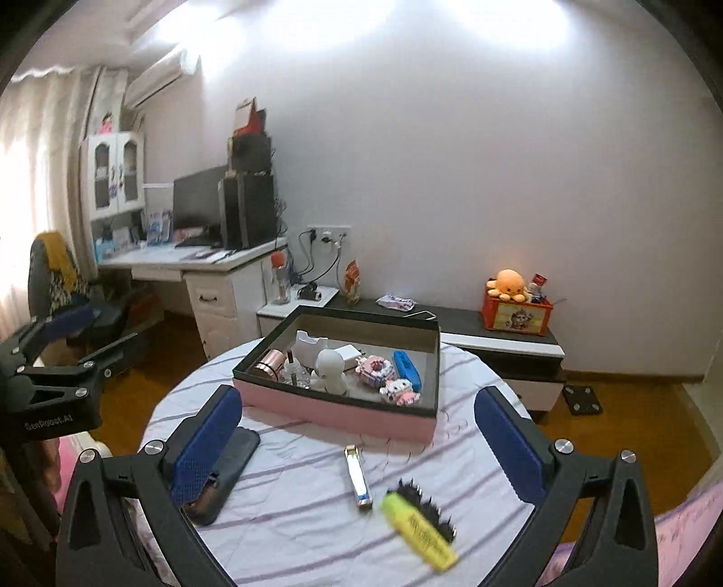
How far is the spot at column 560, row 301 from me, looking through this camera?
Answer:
124.1 cm.
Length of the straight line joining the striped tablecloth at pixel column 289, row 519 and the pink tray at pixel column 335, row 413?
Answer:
14.7 cm.
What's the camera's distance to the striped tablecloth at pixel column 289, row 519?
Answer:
21.7 cm.
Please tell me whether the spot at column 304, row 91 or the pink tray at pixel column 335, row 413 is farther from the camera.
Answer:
The spot at column 304, row 91.
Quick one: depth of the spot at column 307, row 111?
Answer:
120.7 cm.
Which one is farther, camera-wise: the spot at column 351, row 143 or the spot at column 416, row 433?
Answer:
The spot at column 351, row 143.
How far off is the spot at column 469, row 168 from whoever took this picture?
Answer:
113.4 cm.
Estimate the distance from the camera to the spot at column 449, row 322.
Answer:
127.8 cm.
